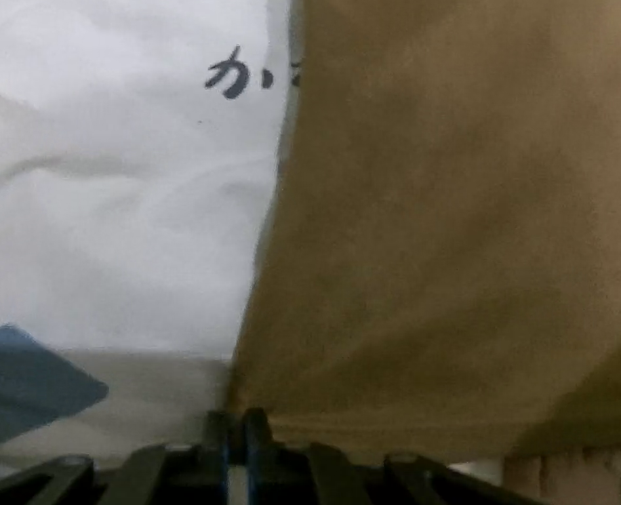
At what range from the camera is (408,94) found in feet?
0.474

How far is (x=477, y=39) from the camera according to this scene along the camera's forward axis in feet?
0.485

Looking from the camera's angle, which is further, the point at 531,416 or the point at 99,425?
the point at 531,416

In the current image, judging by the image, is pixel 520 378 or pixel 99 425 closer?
pixel 99 425

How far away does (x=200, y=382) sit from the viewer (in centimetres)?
13.0

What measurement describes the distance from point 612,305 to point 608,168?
0.053m

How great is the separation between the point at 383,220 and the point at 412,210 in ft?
0.033

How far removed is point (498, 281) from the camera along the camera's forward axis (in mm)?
152

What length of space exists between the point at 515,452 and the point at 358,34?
0.155 m

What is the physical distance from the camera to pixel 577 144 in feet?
0.521

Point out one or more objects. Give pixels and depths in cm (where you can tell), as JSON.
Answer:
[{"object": "brown T-shirt", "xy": [465, 208], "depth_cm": 14.9}, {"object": "bed sheet", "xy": [104, 174]}]

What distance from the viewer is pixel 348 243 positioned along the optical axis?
141 millimetres

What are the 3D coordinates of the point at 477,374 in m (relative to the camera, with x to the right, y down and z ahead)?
(0.056, 0.039, 0.152)

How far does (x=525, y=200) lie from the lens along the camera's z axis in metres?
0.154

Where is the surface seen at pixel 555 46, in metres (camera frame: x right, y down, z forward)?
(0.096, -0.079, 0.156)

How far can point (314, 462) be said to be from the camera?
0.287 feet

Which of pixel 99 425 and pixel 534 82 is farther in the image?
pixel 534 82

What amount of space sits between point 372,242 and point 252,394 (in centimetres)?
5.6
